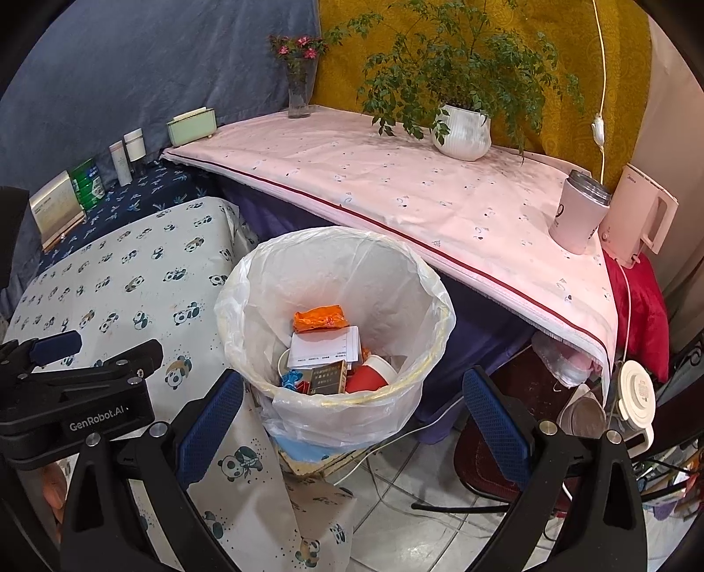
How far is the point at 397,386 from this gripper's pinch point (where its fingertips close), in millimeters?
98

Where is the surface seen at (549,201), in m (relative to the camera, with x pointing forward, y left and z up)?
(0.474, -0.443, 0.213)

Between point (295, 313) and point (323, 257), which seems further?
point (295, 313)

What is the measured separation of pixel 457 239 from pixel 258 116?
4.007 feet

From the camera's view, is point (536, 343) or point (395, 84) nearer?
point (536, 343)

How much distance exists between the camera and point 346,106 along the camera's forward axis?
1.016 metres

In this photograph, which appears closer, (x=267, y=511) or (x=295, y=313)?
(x=267, y=511)

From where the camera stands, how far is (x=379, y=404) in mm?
207

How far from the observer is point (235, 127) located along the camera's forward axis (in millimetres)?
871

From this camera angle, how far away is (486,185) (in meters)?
0.479

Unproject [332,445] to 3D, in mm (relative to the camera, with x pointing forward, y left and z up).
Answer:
(235, 21, -144)

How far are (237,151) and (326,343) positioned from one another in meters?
0.521

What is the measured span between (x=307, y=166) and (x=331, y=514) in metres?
0.552

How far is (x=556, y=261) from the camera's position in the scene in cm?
30.6

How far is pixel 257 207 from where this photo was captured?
800 mm

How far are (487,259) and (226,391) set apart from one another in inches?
11.88

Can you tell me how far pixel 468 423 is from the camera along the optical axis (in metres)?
0.489

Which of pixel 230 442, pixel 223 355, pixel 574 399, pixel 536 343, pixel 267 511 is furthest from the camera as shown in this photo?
pixel 574 399

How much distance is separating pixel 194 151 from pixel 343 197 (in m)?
0.627

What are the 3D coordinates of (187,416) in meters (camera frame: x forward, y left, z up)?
(0.072, 0.055, -0.040)

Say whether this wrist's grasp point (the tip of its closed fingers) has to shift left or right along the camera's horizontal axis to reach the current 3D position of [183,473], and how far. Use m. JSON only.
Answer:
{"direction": "left", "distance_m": 0.050}

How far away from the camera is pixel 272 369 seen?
37.4 centimetres

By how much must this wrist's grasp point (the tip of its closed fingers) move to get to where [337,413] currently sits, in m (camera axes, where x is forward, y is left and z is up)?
(0.075, 0.015, -0.058)

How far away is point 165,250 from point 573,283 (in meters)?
0.595

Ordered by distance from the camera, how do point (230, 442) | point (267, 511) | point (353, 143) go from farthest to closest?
point (353, 143) → point (230, 442) → point (267, 511)

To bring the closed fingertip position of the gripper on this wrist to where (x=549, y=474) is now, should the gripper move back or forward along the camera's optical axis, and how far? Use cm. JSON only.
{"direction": "back", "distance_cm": 8.4}

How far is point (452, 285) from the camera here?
14.87 inches
